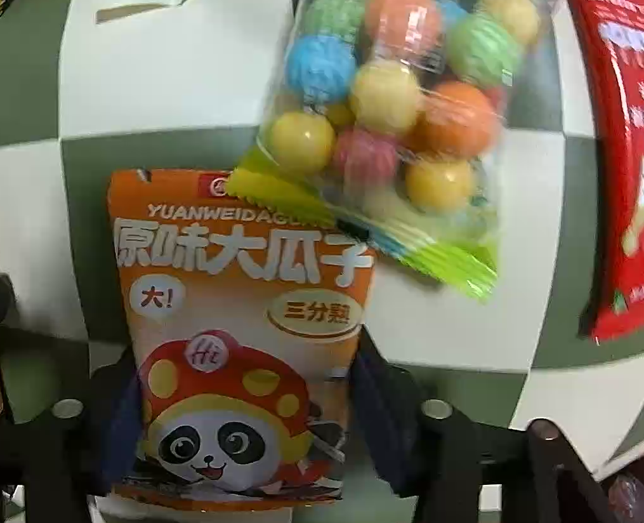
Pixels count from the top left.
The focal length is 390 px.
Range to the spot at pixel column 207, row 325?
=> The range from the camera to the spot at pixel column 207, row 325 is 3.3 inches.
Quick one: depth of the spot at pixel column 31, row 404?
=> In this image, the depth of the spot at pixel column 31, row 404 is roughly 4.5 inches.
Depth estimate for the spot at pixel column 106, row 355, please.
=> The depth at the spot at pixel column 106, row 355 is 4.4 inches.
camera to the spot at pixel column 131, row 507 distance pls
=> The estimated depth of the spot at pixel column 131, row 507 from the camera is 5.0 inches.
